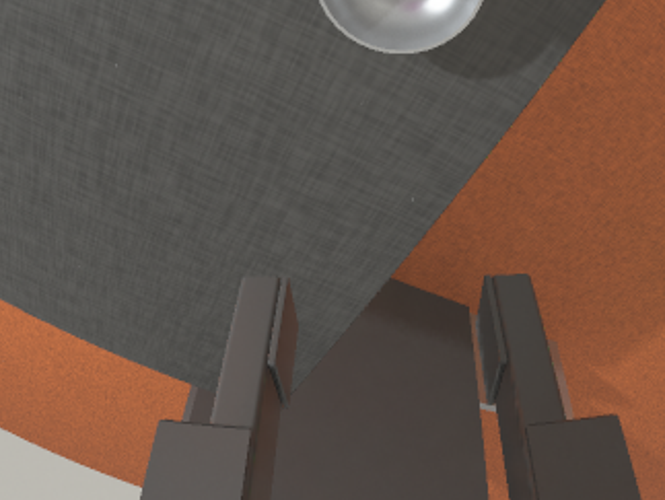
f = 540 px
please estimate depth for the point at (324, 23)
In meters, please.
0.419 m

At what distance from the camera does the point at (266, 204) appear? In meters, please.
0.566 m

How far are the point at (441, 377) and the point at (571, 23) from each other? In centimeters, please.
142.0 cm

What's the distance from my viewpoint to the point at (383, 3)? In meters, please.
0.394 m

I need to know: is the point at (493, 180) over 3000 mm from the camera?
No

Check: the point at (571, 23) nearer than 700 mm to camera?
Yes

